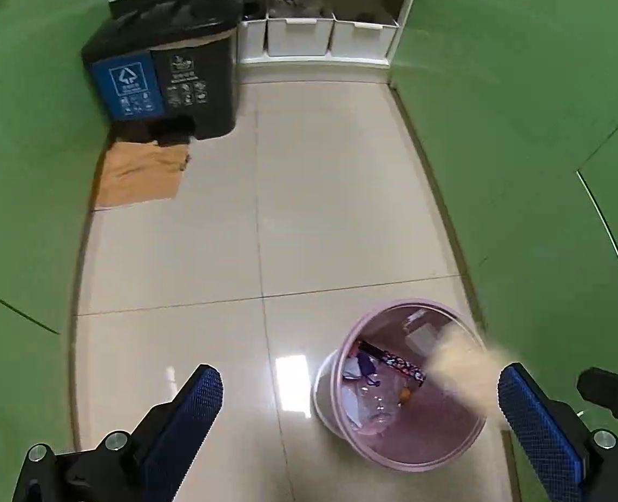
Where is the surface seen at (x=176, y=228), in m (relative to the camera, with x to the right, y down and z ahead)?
(-0.323, -0.058, 0.766)

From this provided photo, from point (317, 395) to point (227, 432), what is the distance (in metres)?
0.20

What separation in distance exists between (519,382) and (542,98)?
527mm

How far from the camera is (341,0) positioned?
0.97 meters

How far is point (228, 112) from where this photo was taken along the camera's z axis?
85.5 cm

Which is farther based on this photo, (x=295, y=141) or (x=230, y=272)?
(x=295, y=141)

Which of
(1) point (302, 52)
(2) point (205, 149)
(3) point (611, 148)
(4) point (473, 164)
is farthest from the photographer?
(1) point (302, 52)

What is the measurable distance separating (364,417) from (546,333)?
1.127 feet

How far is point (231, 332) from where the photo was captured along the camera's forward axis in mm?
658

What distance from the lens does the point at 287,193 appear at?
2.701ft

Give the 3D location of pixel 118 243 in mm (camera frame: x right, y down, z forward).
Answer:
(-483, -27, 740)

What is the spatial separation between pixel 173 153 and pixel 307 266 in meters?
0.51

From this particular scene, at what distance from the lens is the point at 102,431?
536 mm

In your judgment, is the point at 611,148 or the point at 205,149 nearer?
the point at 611,148

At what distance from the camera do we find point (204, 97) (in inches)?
30.80

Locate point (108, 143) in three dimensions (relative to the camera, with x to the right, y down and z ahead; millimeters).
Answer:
(-615, -328, 838)

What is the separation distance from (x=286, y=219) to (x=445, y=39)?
60.3 cm

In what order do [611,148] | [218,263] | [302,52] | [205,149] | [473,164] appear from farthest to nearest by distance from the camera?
1. [302,52]
2. [205,149]
3. [218,263]
4. [473,164]
5. [611,148]

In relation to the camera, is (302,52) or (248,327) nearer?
(248,327)

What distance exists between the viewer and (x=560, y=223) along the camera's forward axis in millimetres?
403

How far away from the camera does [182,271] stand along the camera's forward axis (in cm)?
71.6

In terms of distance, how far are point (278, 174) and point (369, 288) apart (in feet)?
1.24

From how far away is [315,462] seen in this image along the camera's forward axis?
0.54 meters
